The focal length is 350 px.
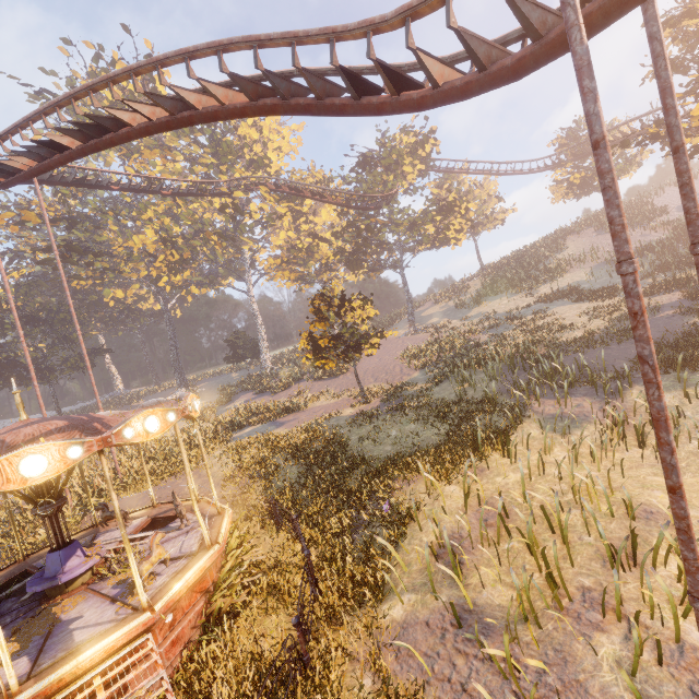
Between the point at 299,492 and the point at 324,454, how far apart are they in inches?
74.9

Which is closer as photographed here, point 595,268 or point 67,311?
point 595,268

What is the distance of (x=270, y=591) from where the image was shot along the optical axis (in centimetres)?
889

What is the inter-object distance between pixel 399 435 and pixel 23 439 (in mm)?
12343

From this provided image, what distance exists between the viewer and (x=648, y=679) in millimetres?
4562

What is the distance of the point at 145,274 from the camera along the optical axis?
42.4 m

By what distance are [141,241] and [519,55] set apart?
1628 inches

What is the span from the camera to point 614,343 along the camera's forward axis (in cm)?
1669

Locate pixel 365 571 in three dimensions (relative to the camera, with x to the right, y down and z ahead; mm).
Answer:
(368, 5162, 8117)

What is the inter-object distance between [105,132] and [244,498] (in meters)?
13.1

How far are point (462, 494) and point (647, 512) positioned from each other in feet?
12.9

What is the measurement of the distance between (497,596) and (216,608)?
6379 mm

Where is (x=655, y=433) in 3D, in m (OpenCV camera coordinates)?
(3.54, 0.96, 4.04)

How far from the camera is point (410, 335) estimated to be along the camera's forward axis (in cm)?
3684

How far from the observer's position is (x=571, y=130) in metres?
39.5

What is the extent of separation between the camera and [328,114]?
759 cm

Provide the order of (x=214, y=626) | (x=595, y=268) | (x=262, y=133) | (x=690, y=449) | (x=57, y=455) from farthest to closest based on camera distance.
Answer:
(x=262, y=133)
(x=595, y=268)
(x=690, y=449)
(x=214, y=626)
(x=57, y=455)

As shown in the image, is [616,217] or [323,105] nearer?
[616,217]

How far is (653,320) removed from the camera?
57.7ft

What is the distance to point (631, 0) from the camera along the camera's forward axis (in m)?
4.05

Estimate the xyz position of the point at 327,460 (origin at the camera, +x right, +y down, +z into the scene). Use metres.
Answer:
(-0.95, 4.70, 14.83)

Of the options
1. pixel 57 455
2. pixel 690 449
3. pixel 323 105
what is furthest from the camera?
pixel 690 449
